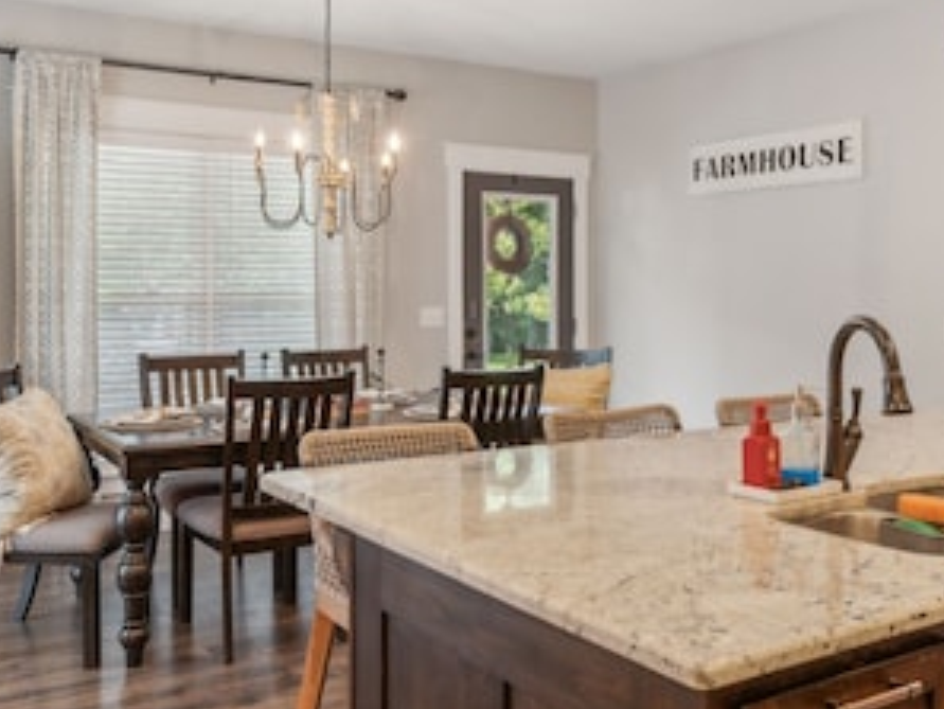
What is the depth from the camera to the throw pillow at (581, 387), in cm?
498.8
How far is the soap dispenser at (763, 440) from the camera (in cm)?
192.2
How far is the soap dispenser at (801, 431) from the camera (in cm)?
226.0
